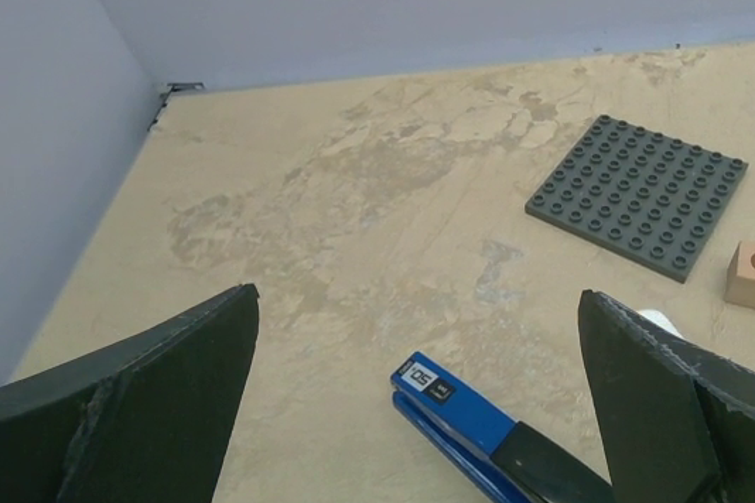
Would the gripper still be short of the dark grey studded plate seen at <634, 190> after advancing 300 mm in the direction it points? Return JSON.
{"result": false}

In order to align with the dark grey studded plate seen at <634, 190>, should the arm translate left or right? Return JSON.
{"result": "right"}

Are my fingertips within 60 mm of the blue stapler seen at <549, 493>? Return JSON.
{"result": false}

